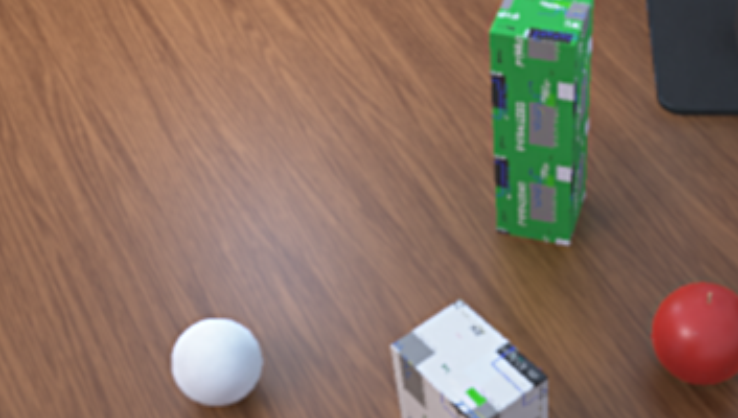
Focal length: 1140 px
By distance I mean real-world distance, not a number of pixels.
The segment joining point (216, 360) and point (201, 337) has a length of 2.2 centimetres.
From the look of it, point (452, 343) is 74.4 centimetres from the camera.
The 3D distance between point (718, 57) and point (452, 343) comes to 57.1 centimetres.
The real-world distance between point (699, 335) and point (377, 113) is approximately 44.4 centimetres.
The estimated depth of point (377, 113) from the camera is 116.0 centimetres.
The distance between the camera and point (201, 337) comes out to 89.0 centimetres.
Seen from the camera, point (216, 360) lies at a depth of 88.1 centimetres.
For point (699, 335) versus point (718, 57), closer to the camera is point (699, 335).
